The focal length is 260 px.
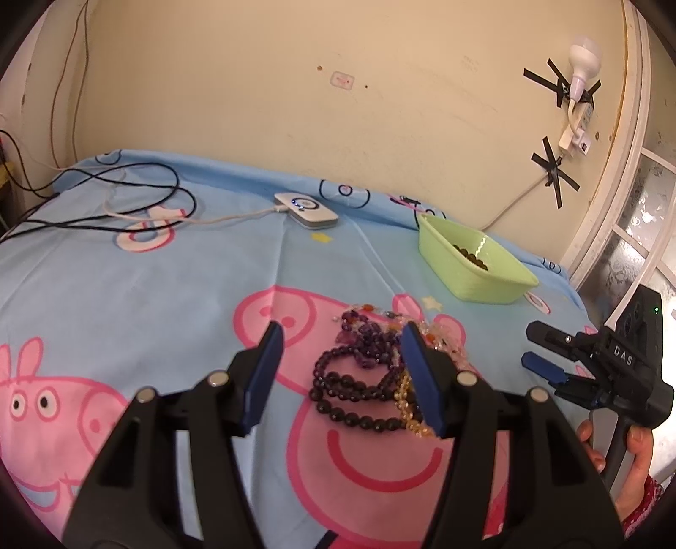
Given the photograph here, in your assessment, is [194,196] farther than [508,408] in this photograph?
Yes

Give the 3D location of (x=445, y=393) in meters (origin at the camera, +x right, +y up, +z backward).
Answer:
(0.033, -0.040, -0.072)

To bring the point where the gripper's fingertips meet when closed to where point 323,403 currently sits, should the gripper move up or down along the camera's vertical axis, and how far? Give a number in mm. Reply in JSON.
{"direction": "down", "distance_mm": 48}

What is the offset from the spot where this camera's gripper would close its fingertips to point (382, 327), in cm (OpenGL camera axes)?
(3.6, -1.6, -9.0)

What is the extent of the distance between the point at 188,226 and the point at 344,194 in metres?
0.234

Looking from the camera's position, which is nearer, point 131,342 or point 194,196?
point 131,342

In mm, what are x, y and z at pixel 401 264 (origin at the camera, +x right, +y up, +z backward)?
(77, 5, -329)

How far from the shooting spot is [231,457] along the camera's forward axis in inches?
1.79

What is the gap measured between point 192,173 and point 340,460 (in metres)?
0.426

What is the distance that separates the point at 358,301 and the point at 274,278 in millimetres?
80

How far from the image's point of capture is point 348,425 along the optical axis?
0.459 feet

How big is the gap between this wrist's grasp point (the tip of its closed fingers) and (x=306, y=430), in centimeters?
6.3

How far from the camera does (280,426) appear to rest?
0.420 ft

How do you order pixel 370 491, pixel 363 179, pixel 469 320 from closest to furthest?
1. pixel 370 491
2. pixel 469 320
3. pixel 363 179

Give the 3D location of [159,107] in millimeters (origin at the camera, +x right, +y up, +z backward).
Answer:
(-305, 271, -294)

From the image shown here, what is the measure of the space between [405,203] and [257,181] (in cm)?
24.2

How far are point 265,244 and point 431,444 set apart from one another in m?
0.245

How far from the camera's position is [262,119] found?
1.135 ft

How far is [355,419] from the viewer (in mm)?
141

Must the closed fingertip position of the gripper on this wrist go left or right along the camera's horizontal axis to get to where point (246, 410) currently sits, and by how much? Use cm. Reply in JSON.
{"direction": "left", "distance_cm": 2.7}

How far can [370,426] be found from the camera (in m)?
0.140

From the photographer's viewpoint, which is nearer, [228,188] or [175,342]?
[175,342]

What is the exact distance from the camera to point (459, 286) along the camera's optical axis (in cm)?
29.7

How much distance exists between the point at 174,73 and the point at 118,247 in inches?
12.17

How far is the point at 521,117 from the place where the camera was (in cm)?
36.0

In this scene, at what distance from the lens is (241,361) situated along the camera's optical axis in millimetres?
86

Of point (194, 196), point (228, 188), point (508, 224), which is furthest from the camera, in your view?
point (508, 224)
